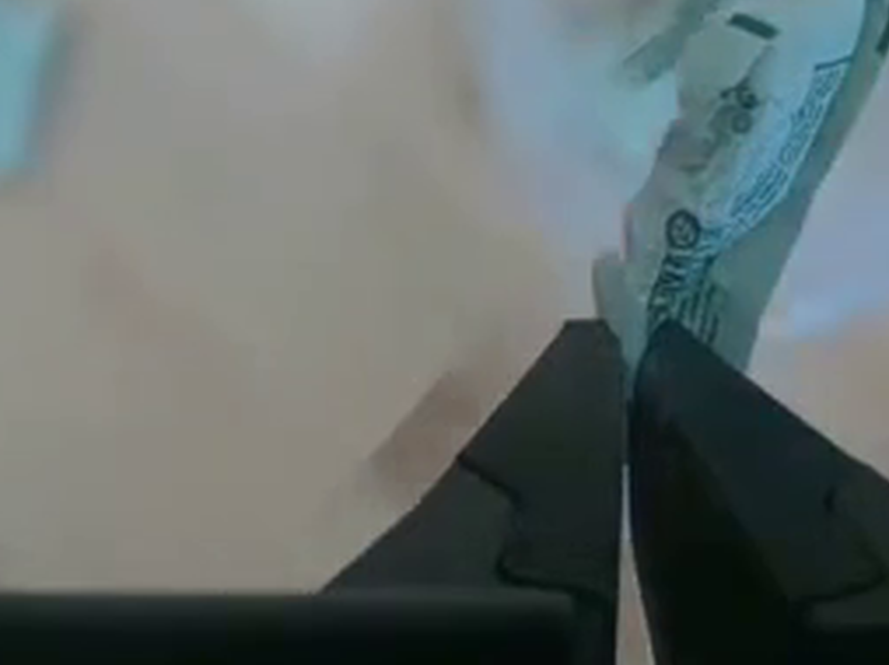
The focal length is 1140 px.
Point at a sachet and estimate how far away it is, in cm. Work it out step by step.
Pixel: (747, 145)
Opposite edges: (661, 137), (811, 207)
Span in pixels = sqrt((811 - 661)^2 + (207 - 137)^2) = 166 px
Actual span: about 1.5 cm
Depth = focal length * actual span / span in pixels = 1140 * 1.5 / 166 = 10.3 cm
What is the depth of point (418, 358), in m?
0.199
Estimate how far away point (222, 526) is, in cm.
18.8
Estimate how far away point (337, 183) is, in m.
0.197
